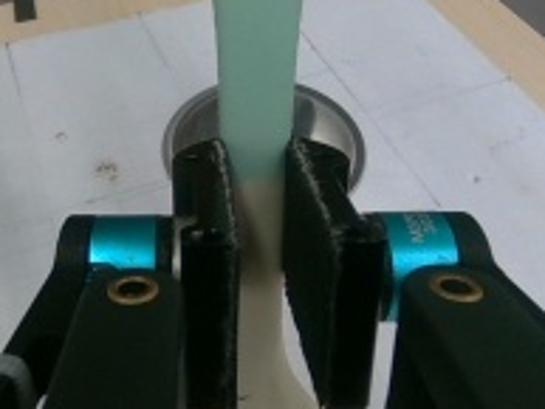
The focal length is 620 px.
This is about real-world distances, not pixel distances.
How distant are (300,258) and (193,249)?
24 mm

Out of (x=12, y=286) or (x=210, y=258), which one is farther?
(x=12, y=286)

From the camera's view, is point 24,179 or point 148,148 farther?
point 148,148

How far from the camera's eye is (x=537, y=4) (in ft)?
5.727

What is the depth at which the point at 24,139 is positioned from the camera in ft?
1.459

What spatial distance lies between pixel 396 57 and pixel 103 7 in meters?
0.277

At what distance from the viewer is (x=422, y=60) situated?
0.530m

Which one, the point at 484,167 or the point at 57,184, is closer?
the point at 57,184

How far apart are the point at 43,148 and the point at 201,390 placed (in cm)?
40.2

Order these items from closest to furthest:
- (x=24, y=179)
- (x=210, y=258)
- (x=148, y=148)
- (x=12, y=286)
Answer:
(x=210, y=258)
(x=12, y=286)
(x=24, y=179)
(x=148, y=148)

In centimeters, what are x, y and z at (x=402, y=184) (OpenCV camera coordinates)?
(8.9, -1.4, 44.5)

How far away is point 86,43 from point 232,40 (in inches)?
18.90

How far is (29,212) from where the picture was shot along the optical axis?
403mm

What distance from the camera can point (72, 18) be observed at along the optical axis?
1.816 ft

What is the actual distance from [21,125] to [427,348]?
448mm

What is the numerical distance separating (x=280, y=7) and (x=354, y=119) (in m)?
0.410

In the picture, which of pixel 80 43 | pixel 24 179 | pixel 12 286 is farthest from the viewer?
pixel 80 43

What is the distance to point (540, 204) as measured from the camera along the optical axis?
0.442 metres

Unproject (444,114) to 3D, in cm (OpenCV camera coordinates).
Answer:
(13.1, -7.0, 49.1)

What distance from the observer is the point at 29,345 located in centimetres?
6.6

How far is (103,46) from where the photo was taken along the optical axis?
51.7 centimetres

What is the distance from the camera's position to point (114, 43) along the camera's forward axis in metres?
0.520

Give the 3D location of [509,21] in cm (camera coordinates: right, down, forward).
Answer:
(22.0, -17.3, 59.9)
